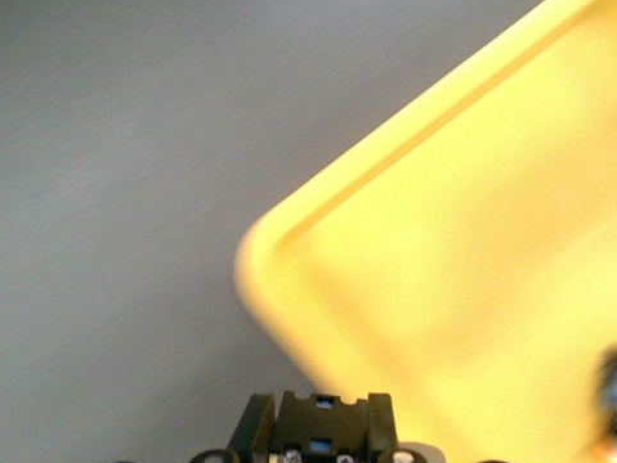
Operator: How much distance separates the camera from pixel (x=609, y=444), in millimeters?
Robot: 293
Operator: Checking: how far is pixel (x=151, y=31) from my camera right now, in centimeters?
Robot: 26.6
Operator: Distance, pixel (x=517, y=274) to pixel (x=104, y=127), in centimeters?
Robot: 24.9
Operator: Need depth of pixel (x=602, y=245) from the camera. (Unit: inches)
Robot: 11.3
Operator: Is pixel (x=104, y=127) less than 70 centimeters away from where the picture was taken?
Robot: Yes
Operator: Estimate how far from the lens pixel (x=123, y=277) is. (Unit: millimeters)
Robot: 295
